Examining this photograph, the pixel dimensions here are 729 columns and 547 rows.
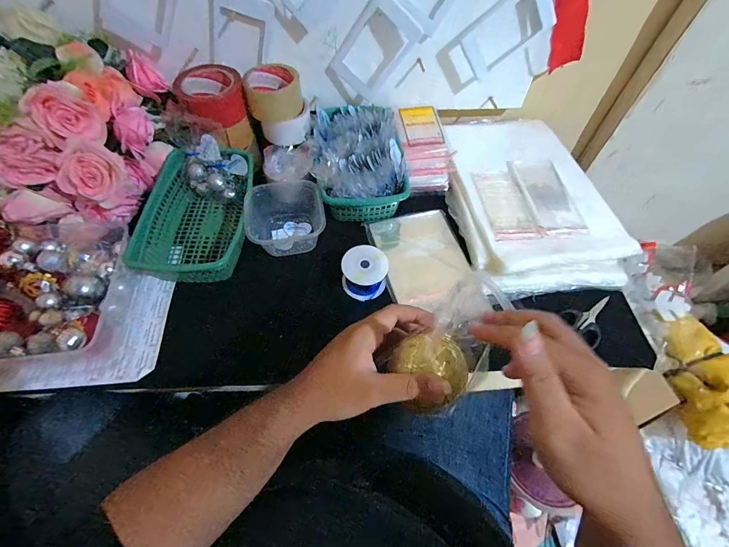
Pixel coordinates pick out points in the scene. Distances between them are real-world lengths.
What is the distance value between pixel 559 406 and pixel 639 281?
1.010 meters

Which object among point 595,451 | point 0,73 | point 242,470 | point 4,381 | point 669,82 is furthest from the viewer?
point 669,82

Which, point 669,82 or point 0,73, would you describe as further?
point 669,82

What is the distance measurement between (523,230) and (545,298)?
0.112 metres

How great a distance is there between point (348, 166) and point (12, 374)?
21.07 inches

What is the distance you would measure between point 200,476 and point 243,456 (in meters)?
0.037

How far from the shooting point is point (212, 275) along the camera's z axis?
51.5 cm

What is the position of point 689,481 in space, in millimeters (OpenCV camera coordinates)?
(790, 506, 828)

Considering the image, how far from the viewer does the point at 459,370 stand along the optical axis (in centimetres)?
29.4

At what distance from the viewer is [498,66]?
0.615 metres

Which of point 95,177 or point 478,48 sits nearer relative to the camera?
point 95,177

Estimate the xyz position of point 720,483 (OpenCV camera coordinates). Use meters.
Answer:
(0.882, 0.519, 0.843)

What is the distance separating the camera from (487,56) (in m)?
0.600

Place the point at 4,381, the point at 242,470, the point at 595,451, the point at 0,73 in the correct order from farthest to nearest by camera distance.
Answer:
the point at 0,73 > the point at 4,381 > the point at 242,470 > the point at 595,451

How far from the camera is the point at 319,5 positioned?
1.740ft

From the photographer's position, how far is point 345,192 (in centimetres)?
51.9

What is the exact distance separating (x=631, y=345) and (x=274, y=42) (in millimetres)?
739

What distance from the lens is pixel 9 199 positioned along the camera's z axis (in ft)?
1.551

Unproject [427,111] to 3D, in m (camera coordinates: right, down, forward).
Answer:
(0.122, -0.314, 0.659)

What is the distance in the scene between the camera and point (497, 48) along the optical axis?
59.4cm

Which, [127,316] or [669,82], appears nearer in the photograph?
[127,316]

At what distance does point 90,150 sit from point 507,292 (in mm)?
618

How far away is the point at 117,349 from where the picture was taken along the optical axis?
46.5cm
